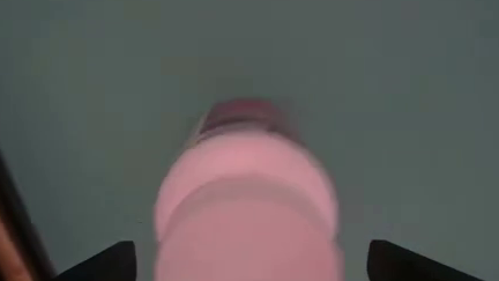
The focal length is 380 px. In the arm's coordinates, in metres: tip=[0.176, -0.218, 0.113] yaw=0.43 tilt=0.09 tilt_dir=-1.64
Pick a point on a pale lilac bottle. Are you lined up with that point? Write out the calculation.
Pale lilac bottle: at (248, 243)
Spot straight below the gripper: (253, 260)
Error right in the picture ~ -0.001 m
Error up in the picture ~ 0.009 m
Picture right, in the arm's axes = (cos(yaw), sin(yaw)) = (cos(0.43), sin(0.43)) = (0.909, 0.417)
Picture up, in the arm's axes = (-sin(yaw), cos(yaw)) = (-0.417, 0.909)
Move = error right * picture right + error up * picture up = -0.001 * (0.909, 0.417) + 0.009 * (-0.417, 0.909) = (-0.005, 0.008) m
Target = tip + move = (0.176, -0.218) + (-0.005, 0.008) = (0.171, -0.210) m
Distance to move = sqrt((-0.005)**2 + 0.008**2) = 0.009 m
Lined up (within 0.02 m)? 0.009 < 0.02, so yes
